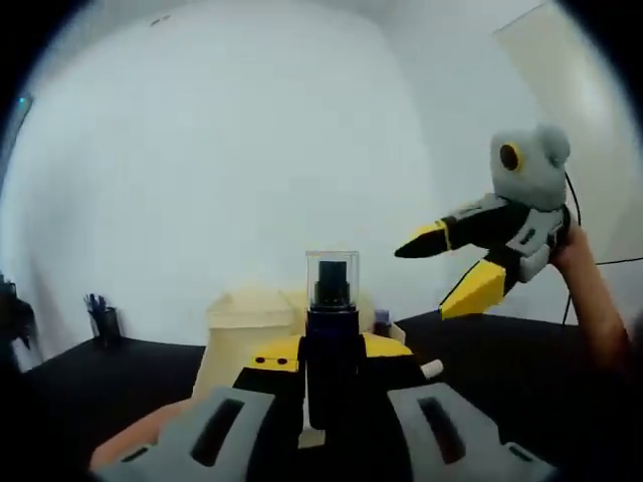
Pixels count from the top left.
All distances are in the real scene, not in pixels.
[INFO] est. distance the point at column 206, row 166 to the point at column 426, row 293: 77.3 cm
[INFO] camera range to the point at column 166, row 268: 42.3 cm
[INFO] Distance (the point at column 166, row 268, the point at column 482, row 161): 93.7 cm
[INFO] depth of the point at column 278, row 100: 53.4 cm
[INFO] distance from camera to the point at column 482, row 161: 48.5 cm
[INFO] larger camera distance the point at column 206, row 166 or the point at column 282, row 323: The point at column 206, row 166
